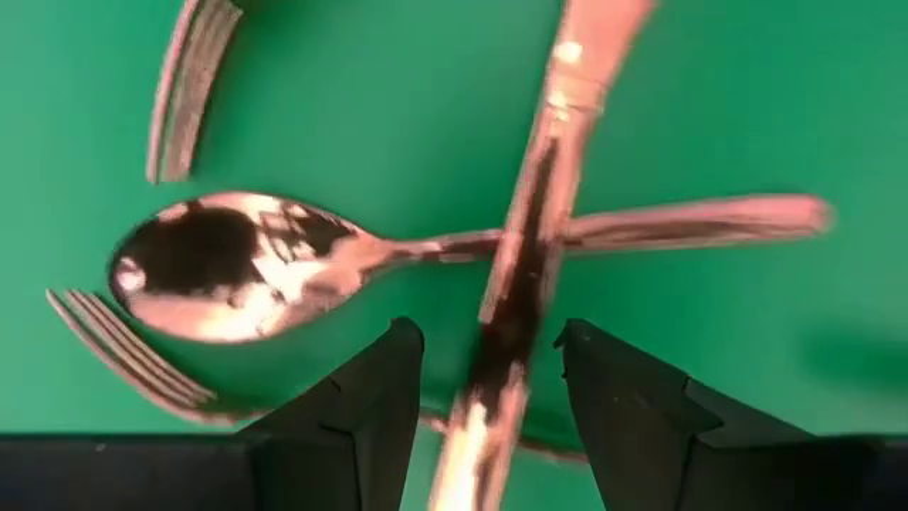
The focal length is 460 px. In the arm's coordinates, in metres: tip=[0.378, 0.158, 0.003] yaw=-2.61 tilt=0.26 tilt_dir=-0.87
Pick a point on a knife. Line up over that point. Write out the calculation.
Knife: pixel (525, 270)
Going straight down, the gripper lands at: (500, 339)
Gap right in the picture ≈ 0.005 m
Gap up in the picture ≈ 0.017 m
Picture right, in the arm's axes = (cos(yaw), sin(yaw)) = (cos(-2.61), sin(-2.61)) = (-0.862, -0.507)
Picture up, in the arm's axes = (-sin(yaw), cos(yaw)) = (0.507, -0.862)
Move = gap right × picture right + gap up × picture up = 0.005 × (-0.862, -0.507) + 0.017 × (0.507, -0.862) = (0.004, -0.017) m
Goal = tip + move = (0.378, 0.158) + (0.004, -0.017) = (0.382, 0.141) m
Distance to move = √(0.004² + (-0.017)²) = 0.017 m
Lined up before moving (within 0.02 m)? 0.017 < 0.02, so yes
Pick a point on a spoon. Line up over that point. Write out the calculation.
Spoon: pixel (243, 267)
Going straight down, the gripper lands at: (500, 339)
Gap right in the picture ≈ -0.057 m
Gap up in the picture ≈ 0.018 m
Picture right, in the arm's axes = (cos(yaw), sin(yaw)) = (cos(-2.61), sin(-2.61)) = (-0.862, -0.507)
Picture up, in the arm's axes = (-sin(yaw), cos(yaw)) = (0.507, -0.862)
Move = gap right × picture right + gap up × picture up = -0.057 × (-0.862, -0.507) + 0.018 × (0.507, -0.862) = (0.058, 0.013) m
Goal = tip + move = (0.378, 0.158) + (0.058, 0.013) = (0.436, 0.171) m
Distance to move = √(0.058² + 0.013²) = 0.059 m
Lined up before moving (within 0.02 m)? 0.059 ≥ 0.02, so no
